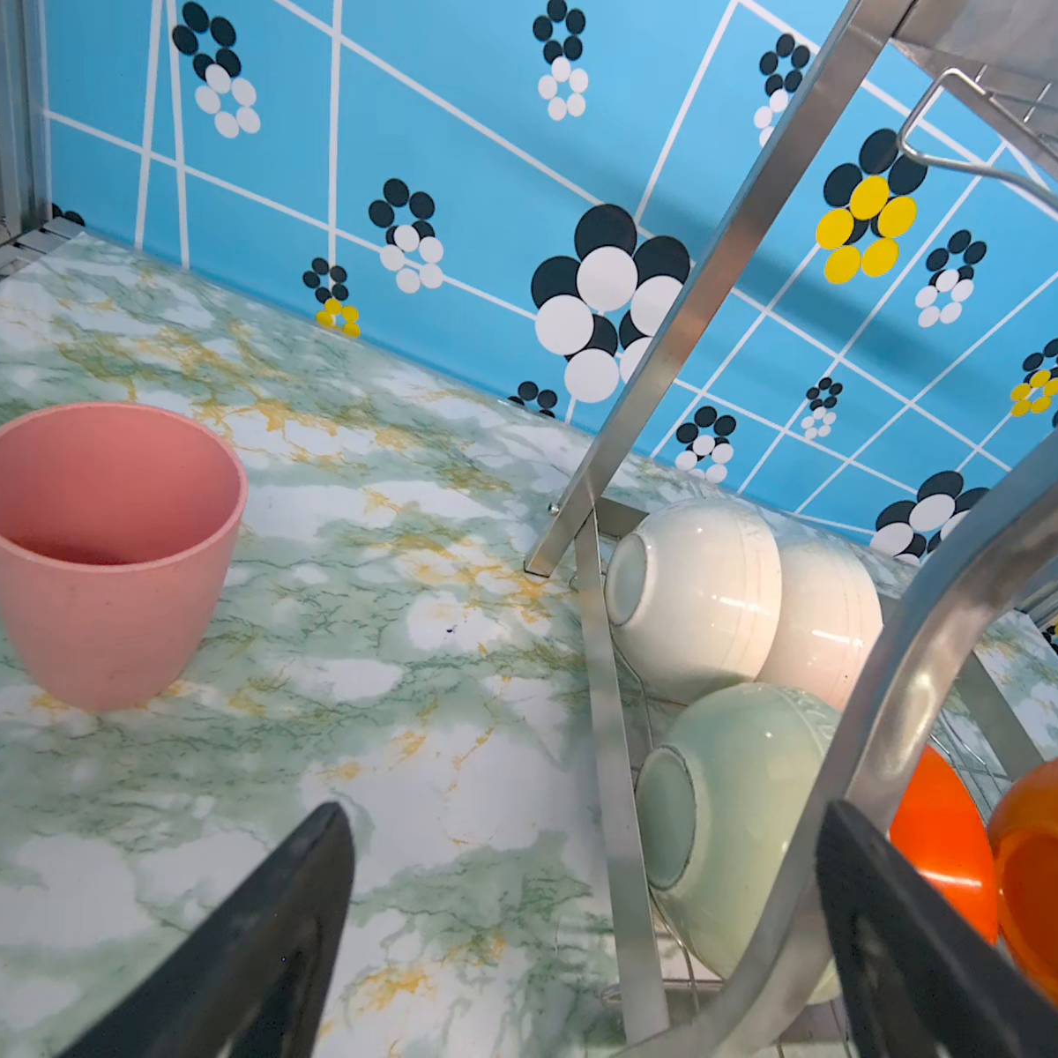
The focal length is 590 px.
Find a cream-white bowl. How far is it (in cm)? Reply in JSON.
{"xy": [696, 567], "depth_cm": 31.5}
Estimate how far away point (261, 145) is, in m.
0.463
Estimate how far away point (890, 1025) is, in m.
0.078
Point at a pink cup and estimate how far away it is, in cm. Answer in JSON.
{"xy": [101, 494], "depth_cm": 24.6}
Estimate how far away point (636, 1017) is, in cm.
22.5
